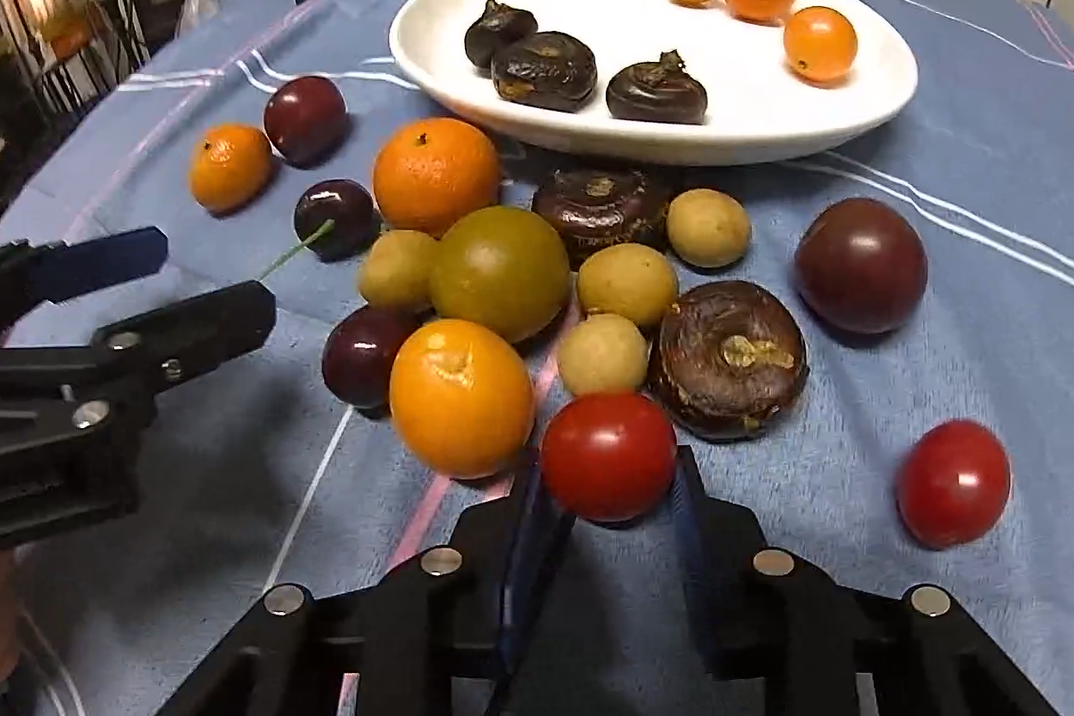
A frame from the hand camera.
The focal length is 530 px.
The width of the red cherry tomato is 0.029 m.
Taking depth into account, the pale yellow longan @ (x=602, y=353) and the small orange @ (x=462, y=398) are 0.036 m apart.
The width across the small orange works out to 0.034 m.
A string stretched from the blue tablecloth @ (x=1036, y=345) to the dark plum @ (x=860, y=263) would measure 0.094 m.
